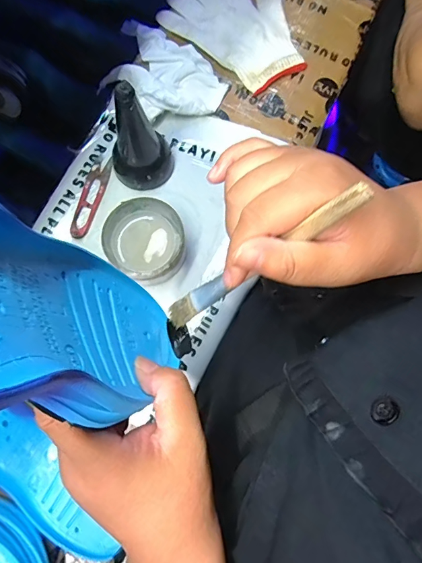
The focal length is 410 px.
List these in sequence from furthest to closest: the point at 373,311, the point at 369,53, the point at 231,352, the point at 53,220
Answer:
the point at 369,53, the point at 53,220, the point at 231,352, the point at 373,311

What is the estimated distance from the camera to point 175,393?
9.04 inches

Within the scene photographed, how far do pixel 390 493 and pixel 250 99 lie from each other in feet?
1.515

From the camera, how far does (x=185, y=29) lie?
0.511 m

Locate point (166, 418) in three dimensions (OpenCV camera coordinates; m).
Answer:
(-0.024, 0.074, 0.227)

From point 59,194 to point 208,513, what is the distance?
1.222ft

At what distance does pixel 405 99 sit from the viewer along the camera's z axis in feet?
1.555

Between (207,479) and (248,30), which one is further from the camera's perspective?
(248,30)

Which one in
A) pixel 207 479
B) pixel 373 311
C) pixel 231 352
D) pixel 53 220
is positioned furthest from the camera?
pixel 53 220

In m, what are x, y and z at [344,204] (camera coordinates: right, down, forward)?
(0.062, -0.036, 0.190)

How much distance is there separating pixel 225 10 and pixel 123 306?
18.02 inches

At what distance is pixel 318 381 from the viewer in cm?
21.2

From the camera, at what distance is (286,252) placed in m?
0.202

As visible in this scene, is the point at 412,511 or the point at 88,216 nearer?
the point at 412,511

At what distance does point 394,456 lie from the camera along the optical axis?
6.91 inches

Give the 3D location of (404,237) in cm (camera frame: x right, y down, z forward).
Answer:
(10.8, -2.5, 22.8)

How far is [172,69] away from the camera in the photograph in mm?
498

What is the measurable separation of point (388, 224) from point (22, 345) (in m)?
0.185

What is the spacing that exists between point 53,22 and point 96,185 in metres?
0.283

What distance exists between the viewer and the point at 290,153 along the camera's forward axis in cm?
22.6

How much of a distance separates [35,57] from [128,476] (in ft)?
1.879

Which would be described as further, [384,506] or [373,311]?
[373,311]

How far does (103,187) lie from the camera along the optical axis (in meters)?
0.475
